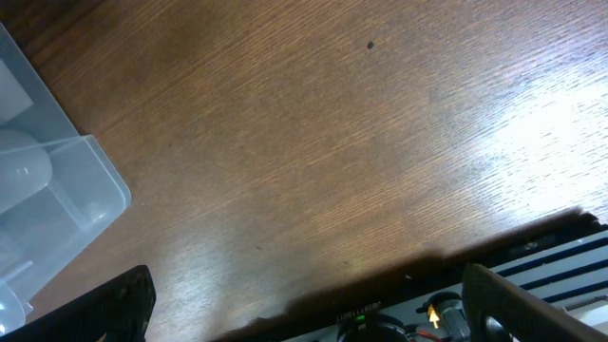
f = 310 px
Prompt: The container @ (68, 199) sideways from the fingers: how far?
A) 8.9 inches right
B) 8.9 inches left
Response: B)

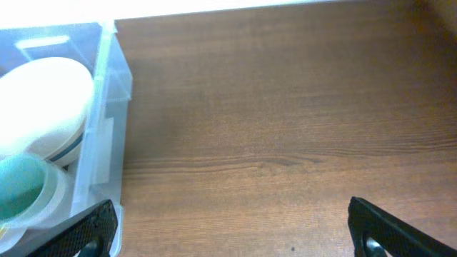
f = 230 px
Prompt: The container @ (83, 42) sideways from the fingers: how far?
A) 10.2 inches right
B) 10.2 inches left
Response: B)

